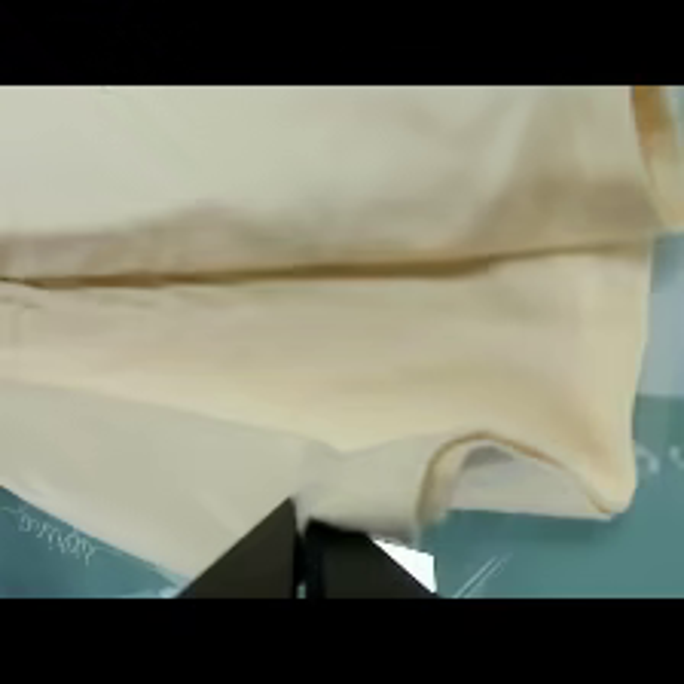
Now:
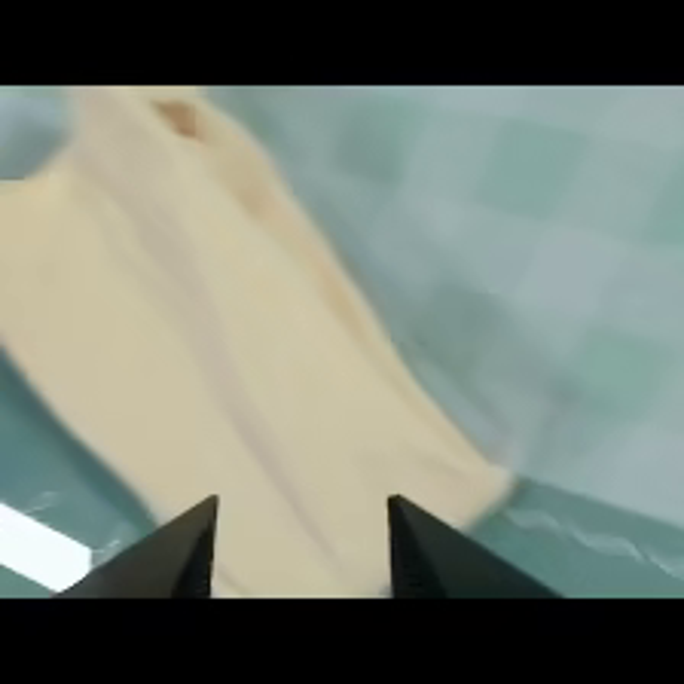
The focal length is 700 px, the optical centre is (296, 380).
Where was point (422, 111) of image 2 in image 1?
out of view
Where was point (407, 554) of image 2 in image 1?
on the gripper
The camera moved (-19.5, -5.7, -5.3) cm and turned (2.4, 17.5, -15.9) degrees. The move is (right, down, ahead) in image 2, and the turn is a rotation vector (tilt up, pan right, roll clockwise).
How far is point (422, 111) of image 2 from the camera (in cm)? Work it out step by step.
Match in image 1: out of view, so can't triangulate
Depth ≈ 33.3 cm
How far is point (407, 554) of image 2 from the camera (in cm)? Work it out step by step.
Match in image 1: it moves with the camera, so can't triangulate
Depth ≈ 17.2 cm
